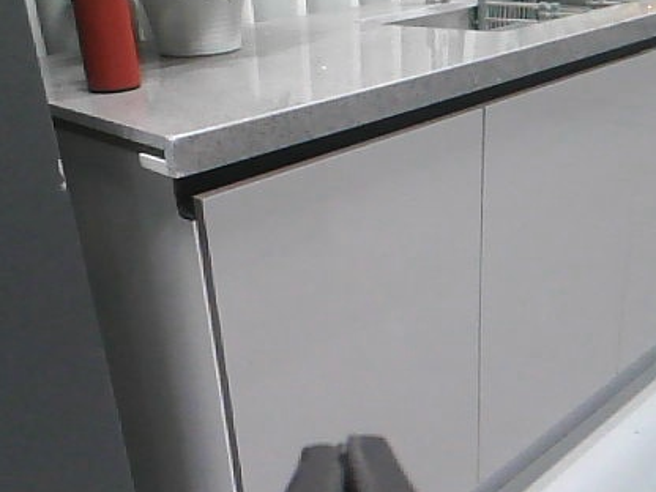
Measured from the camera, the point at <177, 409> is 92.0 cm away.
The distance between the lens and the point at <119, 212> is 86.8 cm.
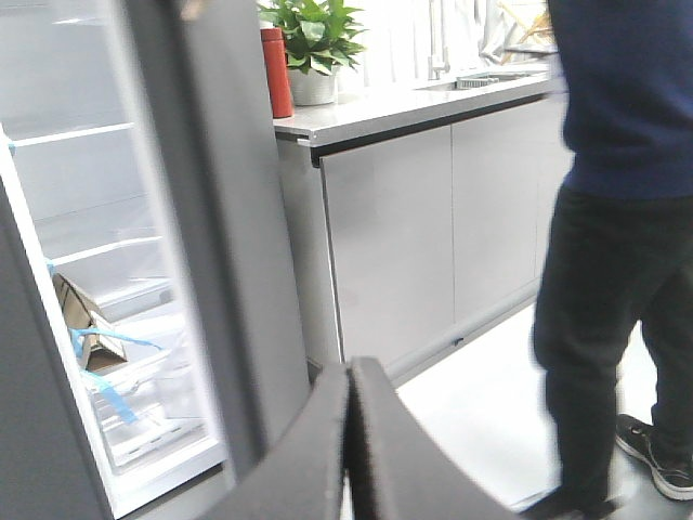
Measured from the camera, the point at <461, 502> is 6.5 cm away.
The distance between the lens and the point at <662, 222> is 67.9 cm.
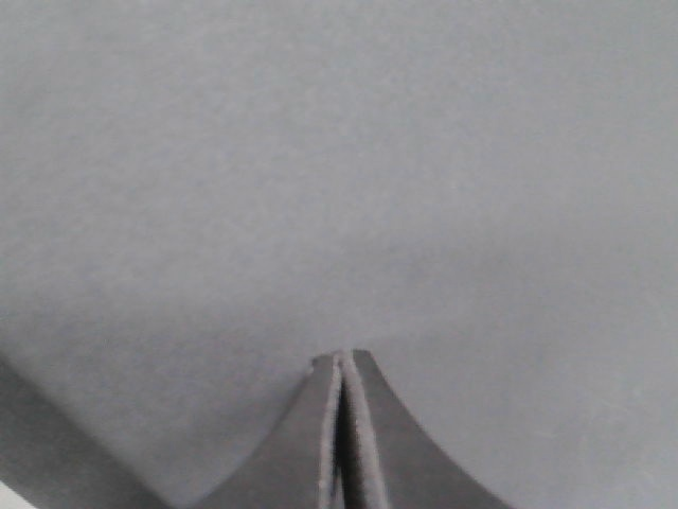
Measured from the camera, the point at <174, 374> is 10.1 cm away.
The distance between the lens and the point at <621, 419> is 13.2 cm.
